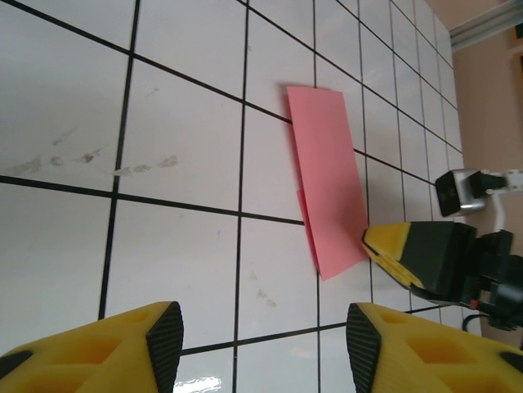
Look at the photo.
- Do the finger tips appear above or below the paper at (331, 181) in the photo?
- Below
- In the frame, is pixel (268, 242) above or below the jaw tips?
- Above
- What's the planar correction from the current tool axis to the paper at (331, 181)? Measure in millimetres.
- Right 75 mm, then down 68 mm
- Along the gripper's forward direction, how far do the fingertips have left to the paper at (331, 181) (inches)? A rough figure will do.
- 10 in
